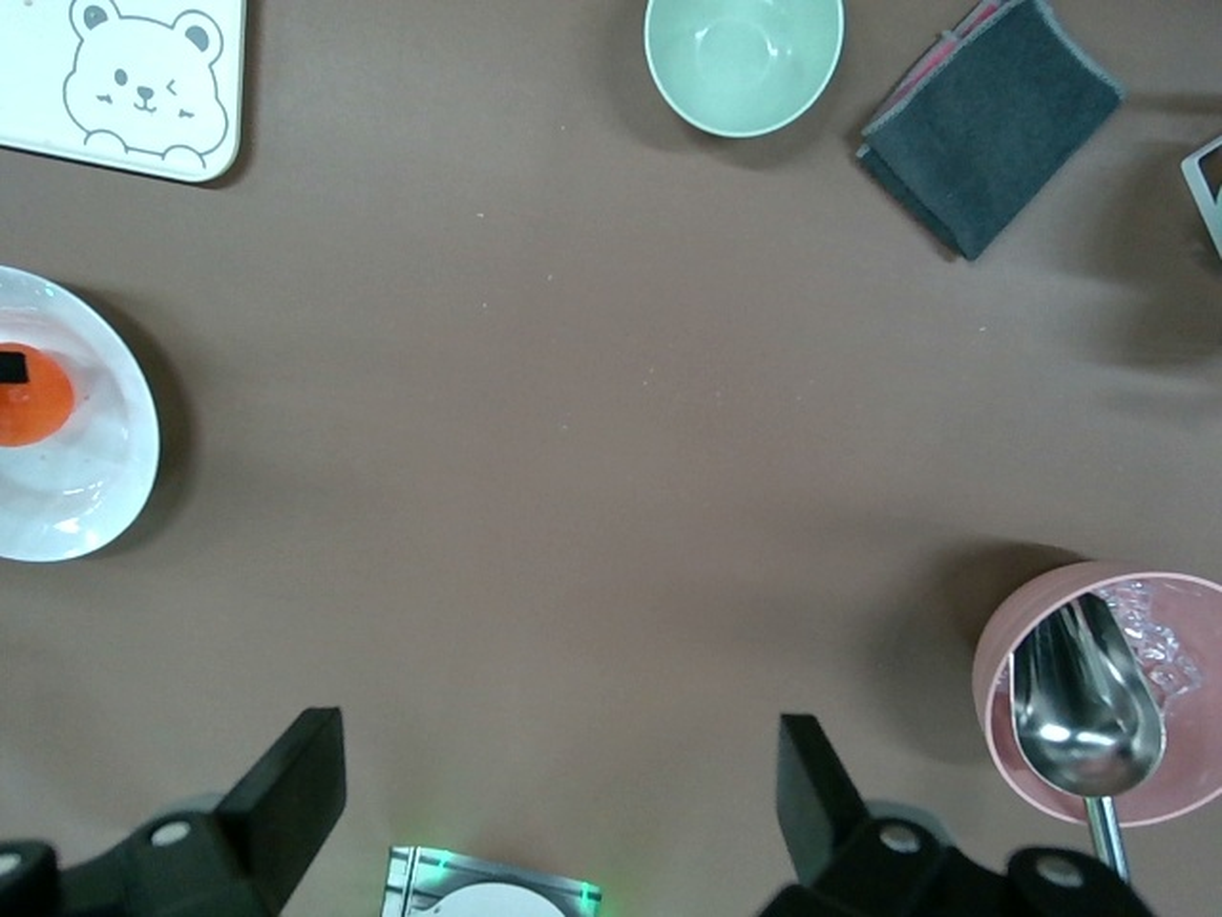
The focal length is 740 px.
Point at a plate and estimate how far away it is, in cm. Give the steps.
Pixel: (84, 507)
Edges: (80, 300), (80, 556)
Size in the image = 556 - 300 = 256 px
True size ≈ 19.8 cm
Depth = focal length · true size / size in the image = 740 · 19.8 / 256 = 57.2 cm
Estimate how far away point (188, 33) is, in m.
0.503
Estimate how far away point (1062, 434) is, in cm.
55.2
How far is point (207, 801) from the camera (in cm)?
66.5
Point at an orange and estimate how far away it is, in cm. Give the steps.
Pixel: (35, 402)
Edges: (38, 350), (38, 440)
Size in the image = 440 - 350 = 90 px
True size ≈ 6.6 cm
Depth = focal length · true size / size in the image = 740 · 6.6 / 90 = 54.3 cm
